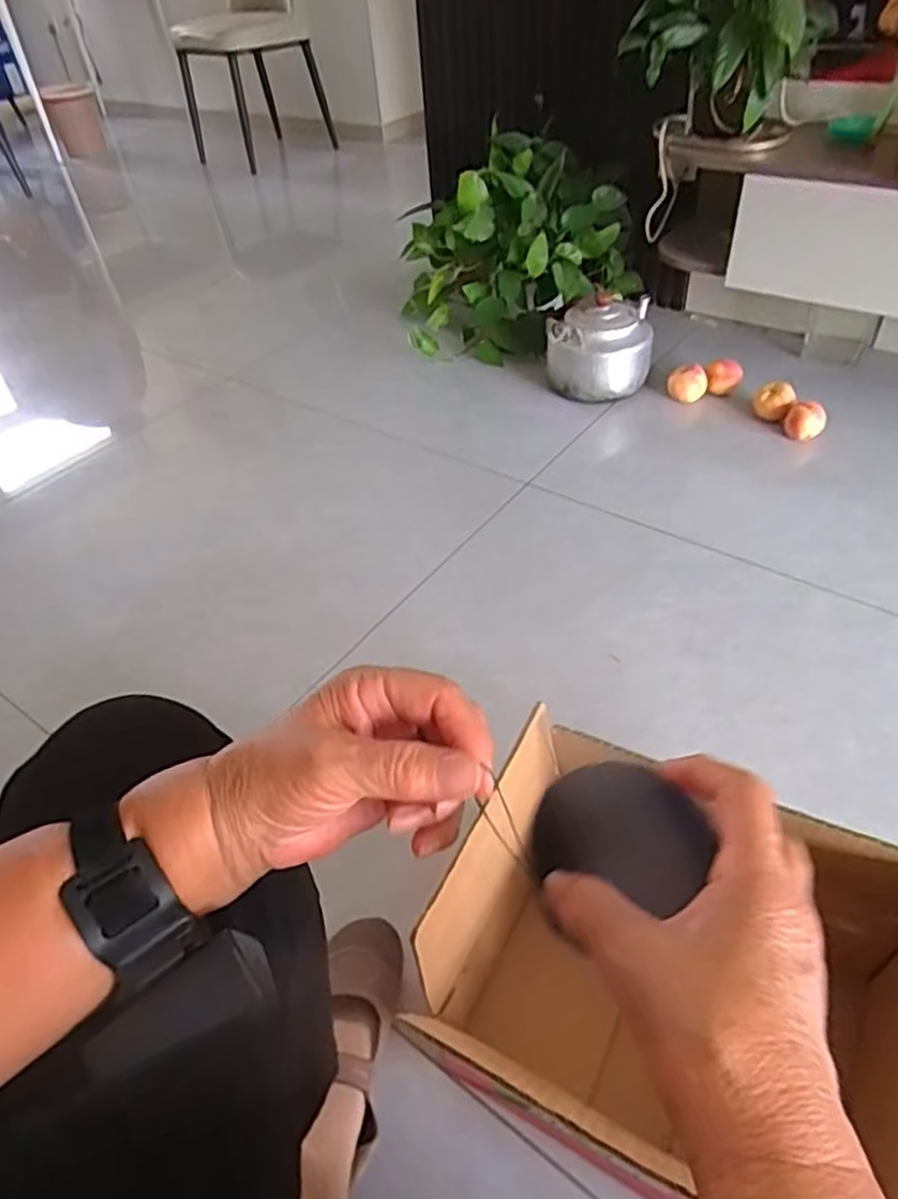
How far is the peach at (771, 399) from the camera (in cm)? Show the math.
Edge pixels: (751, 400), (797, 400)
Real size ≈ 8.4 cm
Size in the image = 797 - 751 = 46 px
Focal length ≈ 730 px
Depth = focal length · real size / size in the image = 730 · 8.4 / 46 = 133.3 cm
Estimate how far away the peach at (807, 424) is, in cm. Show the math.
Edge pixels: (782, 421), (827, 421)
Real size ≈ 8.0 cm
Size in the image = 827 - 782 = 45 px
Depth = focal length · real size / size in the image = 730 · 8.0 / 45 = 129.8 cm
